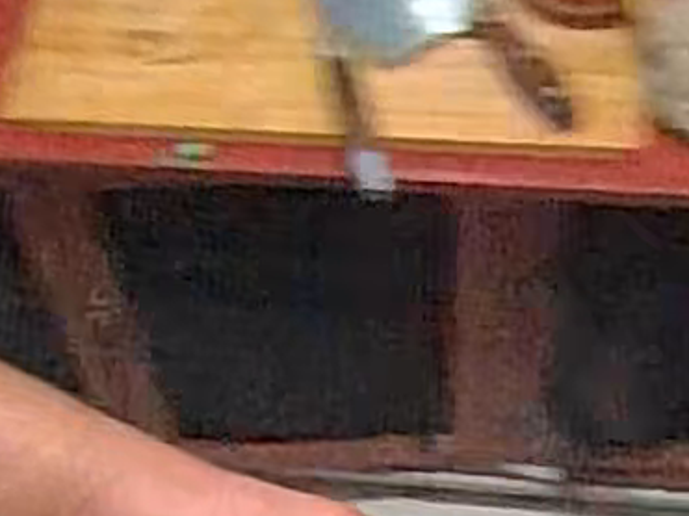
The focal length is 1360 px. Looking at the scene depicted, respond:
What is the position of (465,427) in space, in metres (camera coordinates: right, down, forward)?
(0.131, 0.182, 1.488)

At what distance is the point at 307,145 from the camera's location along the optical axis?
93.9cm

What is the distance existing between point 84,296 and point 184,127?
269 mm

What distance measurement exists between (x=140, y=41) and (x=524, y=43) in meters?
0.29

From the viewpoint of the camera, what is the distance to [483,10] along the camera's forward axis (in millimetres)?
1004

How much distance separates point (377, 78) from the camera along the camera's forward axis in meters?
0.97

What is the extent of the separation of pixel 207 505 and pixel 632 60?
1.891 feet

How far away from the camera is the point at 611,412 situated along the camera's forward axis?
57.37 inches

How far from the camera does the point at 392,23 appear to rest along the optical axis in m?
1.01

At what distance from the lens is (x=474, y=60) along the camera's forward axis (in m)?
0.99

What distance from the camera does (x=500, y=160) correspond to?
0.95m

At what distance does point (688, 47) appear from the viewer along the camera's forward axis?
0.94m

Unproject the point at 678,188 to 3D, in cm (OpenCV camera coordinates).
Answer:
(23.4, -4.9, 95.1)

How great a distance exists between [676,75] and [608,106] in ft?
0.17

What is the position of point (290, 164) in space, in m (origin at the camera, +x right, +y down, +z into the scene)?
(-0.038, -0.067, 0.958)

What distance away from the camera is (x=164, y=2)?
105.3 centimetres
